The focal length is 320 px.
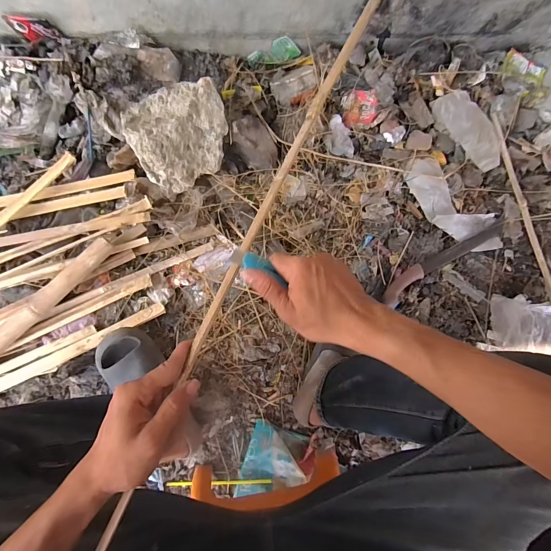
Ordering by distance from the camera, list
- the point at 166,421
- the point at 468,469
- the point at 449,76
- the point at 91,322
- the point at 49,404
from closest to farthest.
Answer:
the point at 166,421, the point at 468,469, the point at 49,404, the point at 91,322, the point at 449,76

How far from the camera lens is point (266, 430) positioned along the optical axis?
28.19 inches

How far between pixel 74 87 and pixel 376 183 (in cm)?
73.8

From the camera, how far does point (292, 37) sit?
2.536 ft

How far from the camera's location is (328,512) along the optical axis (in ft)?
1.319

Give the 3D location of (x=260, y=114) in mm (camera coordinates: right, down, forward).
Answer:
(-36, -390, 793)

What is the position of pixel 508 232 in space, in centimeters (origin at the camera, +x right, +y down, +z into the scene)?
(59.7, -11.0, 83.6)

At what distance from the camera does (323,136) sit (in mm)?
827

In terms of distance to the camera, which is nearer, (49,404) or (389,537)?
(389,537)

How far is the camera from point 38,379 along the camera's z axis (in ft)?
2.281

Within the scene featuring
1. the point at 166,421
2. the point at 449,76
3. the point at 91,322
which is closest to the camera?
the point at 166,421

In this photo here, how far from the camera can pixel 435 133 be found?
860mm

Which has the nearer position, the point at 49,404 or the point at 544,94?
the point at 49,404

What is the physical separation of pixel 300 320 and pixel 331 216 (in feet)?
1.782

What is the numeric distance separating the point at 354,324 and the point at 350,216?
0.552 meters

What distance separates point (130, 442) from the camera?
28.2 cm

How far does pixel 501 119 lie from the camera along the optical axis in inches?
33.67

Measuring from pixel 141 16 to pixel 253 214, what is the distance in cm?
47.6

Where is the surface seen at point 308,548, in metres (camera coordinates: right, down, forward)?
(0.040, 0.333, 0.390)

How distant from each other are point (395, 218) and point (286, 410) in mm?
542

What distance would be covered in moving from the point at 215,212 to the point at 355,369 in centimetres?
47.4

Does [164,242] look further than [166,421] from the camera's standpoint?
Yes

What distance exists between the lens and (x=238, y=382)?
740mm
